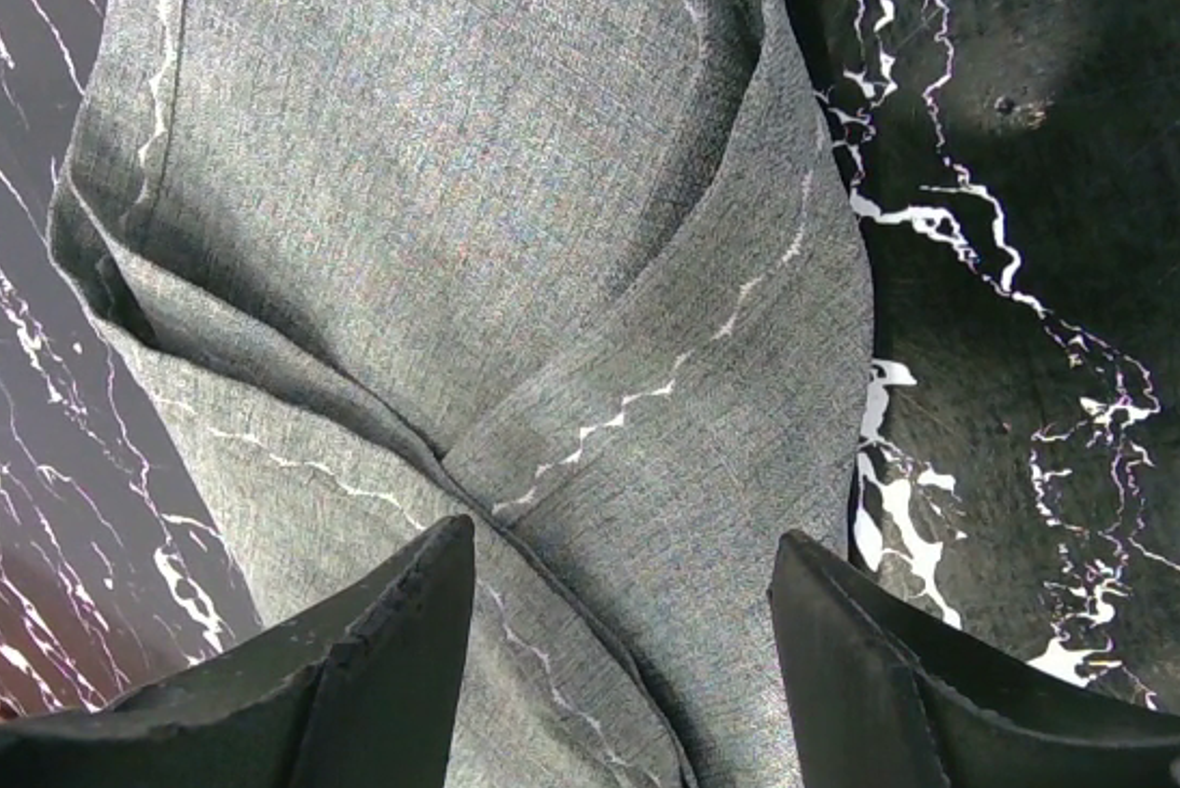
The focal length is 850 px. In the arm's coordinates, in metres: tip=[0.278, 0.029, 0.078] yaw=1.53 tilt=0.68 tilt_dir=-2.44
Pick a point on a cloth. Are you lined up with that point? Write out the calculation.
Cloth: pixel (449, 212)
Going straight down, the gripper lands at: (736, 431)
Gap right in the image ≈ -0.083 m
Gap up in the image ≈ 0.045 m
Image right, in the arm's axes = (cos(yaw), sin(yaw)) = (cos(1.53), sin(1.53)) = (0.041, 0.999)
Image up, in the arm's axes = (-sin(yaw), cos(yaw)) = (-0.999, 0.041)
Move = gap right * image right + gap up * image up = -0.083 * (0.041, 0.999) + 0.045 * (-0.999, 0.041) = (-0.048, -0.081) m
New position = tip + move = (0.278, 0.029) + (-0.048, -0.081) = (0.230, -0.052) m
Length of the move = sqrt((-0.048)^2 + (-0.081)^2) = 0.094 m
Lined up (within 0.02 m)? 0.094 >= 0.02, so no
